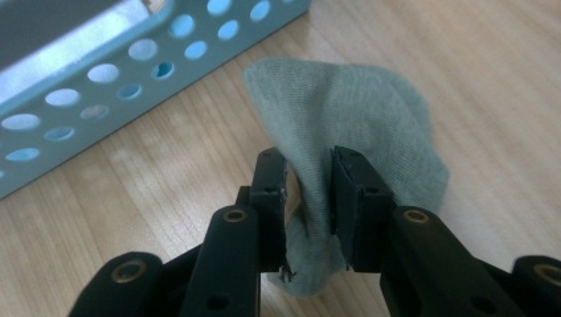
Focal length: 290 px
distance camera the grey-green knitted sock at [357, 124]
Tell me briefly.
10.0 centimeters from the camera.

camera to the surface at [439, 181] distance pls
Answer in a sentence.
The depth is 9.4 centimeters.

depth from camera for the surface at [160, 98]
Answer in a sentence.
It's 12.5 centimeters away.

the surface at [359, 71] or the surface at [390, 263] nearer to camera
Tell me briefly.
The surface at [390, 263], I think.

